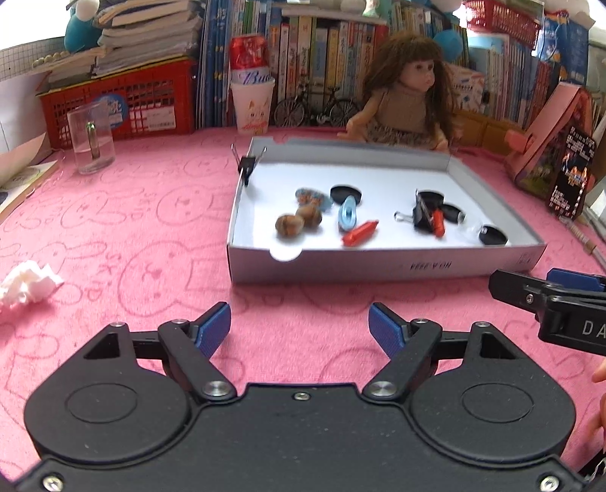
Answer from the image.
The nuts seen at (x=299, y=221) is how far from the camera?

24.2 cm

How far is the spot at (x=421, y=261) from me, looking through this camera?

19.8 cm

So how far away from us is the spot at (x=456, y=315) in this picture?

18.7 cm

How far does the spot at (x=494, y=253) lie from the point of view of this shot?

20.2 cm

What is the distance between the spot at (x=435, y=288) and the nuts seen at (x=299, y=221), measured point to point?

12.8 cm

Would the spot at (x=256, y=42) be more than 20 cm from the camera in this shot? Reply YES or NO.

YES

